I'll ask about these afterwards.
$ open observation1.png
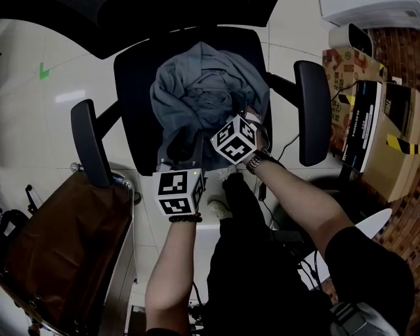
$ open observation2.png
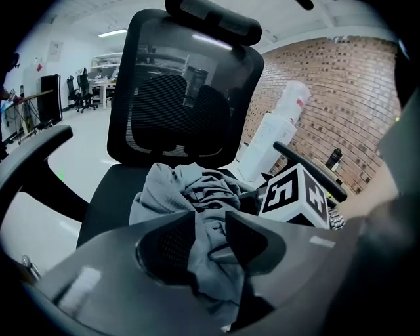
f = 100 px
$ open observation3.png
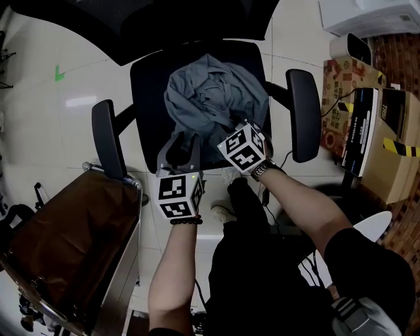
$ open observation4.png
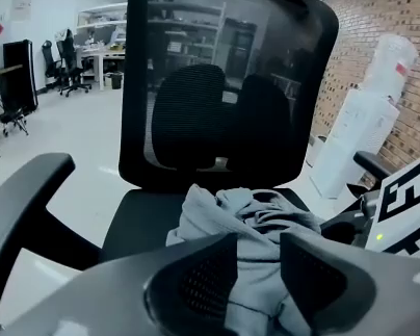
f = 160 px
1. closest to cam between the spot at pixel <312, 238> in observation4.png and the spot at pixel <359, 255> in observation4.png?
the spot at pixel <359, 255> in observation4.png
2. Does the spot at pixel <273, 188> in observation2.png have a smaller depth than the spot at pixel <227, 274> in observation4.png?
no
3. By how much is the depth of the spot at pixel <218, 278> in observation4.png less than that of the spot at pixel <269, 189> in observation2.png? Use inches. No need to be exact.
2 in
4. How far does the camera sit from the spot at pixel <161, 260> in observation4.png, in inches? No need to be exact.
about 3 in
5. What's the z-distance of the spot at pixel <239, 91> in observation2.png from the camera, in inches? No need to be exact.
about 13 in
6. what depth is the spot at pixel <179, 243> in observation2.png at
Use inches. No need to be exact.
about 3 in
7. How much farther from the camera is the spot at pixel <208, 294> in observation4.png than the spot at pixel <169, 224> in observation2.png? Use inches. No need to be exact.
1 in
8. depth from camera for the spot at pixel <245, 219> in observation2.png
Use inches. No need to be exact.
about 3 in
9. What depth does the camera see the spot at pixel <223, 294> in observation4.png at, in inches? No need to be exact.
about 4 in
